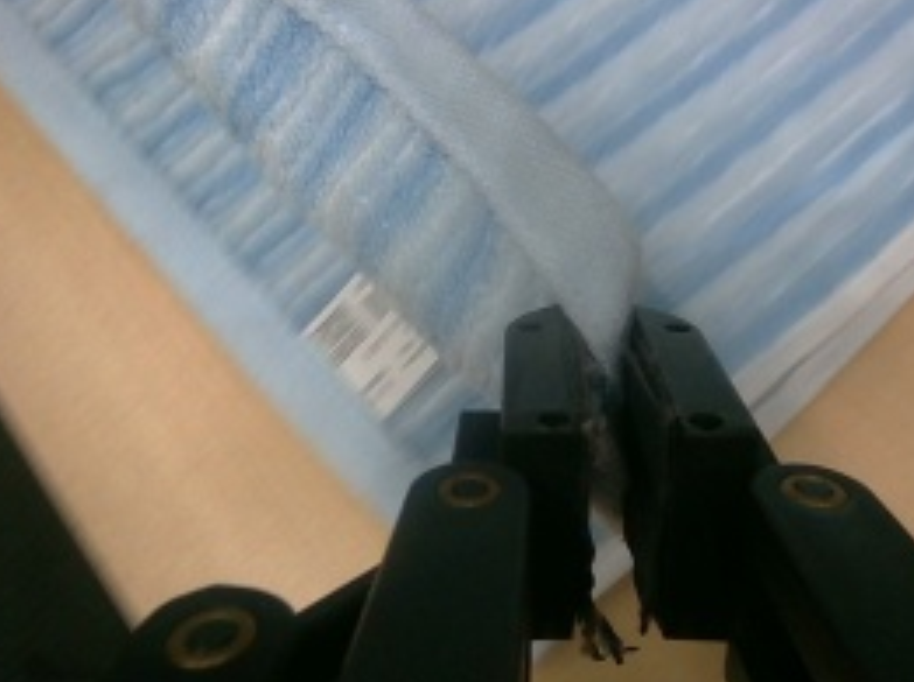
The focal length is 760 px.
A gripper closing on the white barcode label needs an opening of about 1.7 cm.
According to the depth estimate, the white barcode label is 15.1 cm from the camera.
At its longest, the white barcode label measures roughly 2.5 cm.
